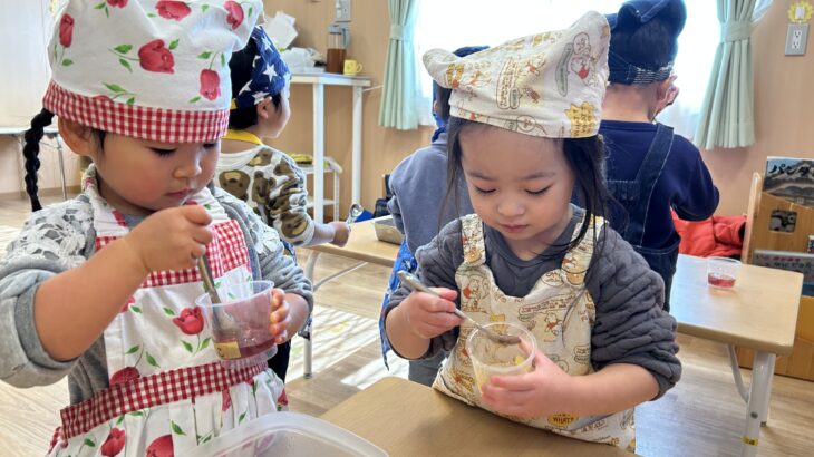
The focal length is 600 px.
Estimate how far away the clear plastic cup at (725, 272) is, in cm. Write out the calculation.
Opposite edges: (707, 272), (738, 272)
True span ≈ 9.1 cm
Apparent span = 738 - 707 = 31 px
Depth = focal length × true span / apparent span = 600 × 9.1 / 31 = 176.1 cm
